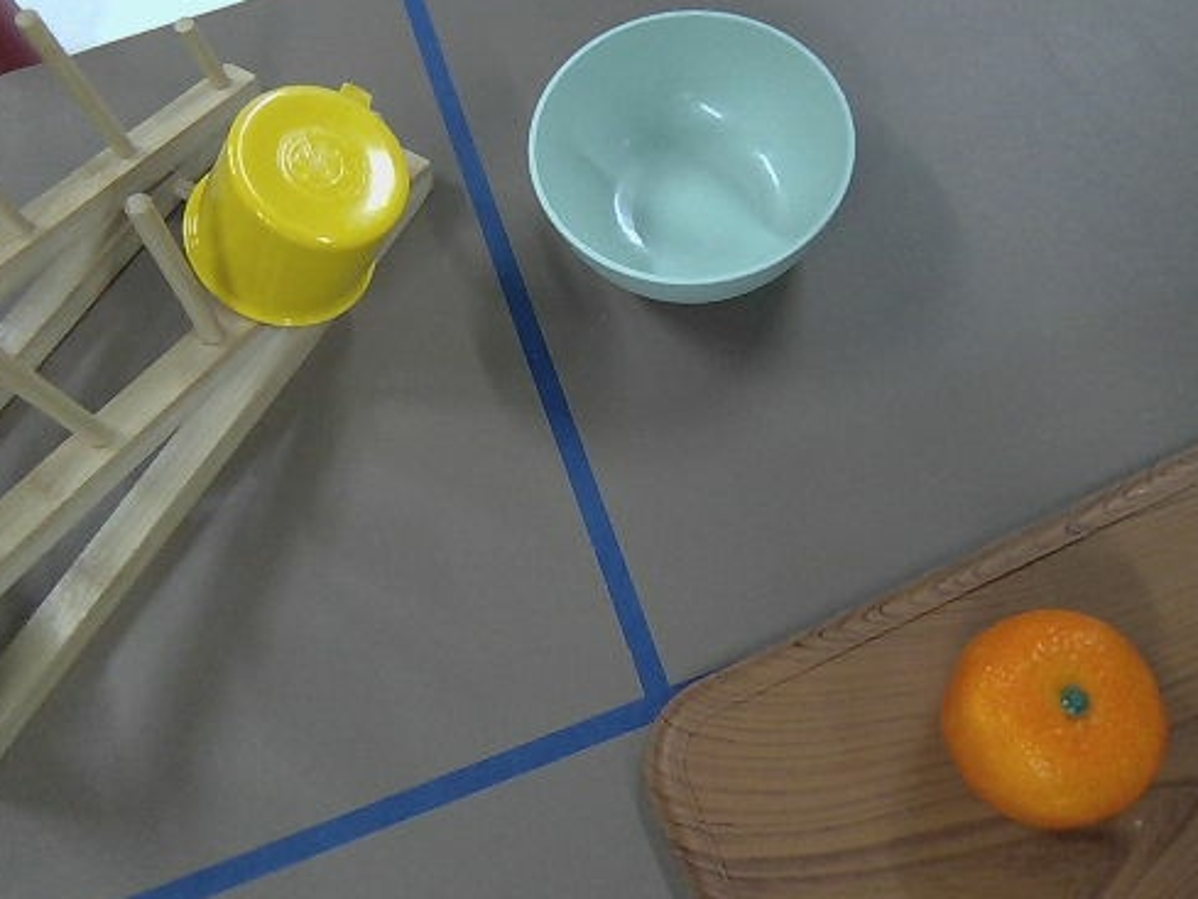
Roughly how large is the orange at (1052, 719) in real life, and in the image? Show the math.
Real size ≈ 7.0 cm
Opposite edges: (957, 767), (1150, 671)
Apparent size = sqrt((1150 - 957)^2 + (767 - 671)^2) = 216 px
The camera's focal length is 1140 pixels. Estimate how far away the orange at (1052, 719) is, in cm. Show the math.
Depth = focal length * real size / apparent size = 1140 * 7.0 / 216 = 36.9 cm
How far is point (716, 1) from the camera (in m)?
0.572
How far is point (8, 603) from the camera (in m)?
0.458
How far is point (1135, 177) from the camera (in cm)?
52.0
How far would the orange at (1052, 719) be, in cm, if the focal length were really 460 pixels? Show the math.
Depth = focal length * real size / apparent size = 460 * 7.0 / 216 = 14.9 cm
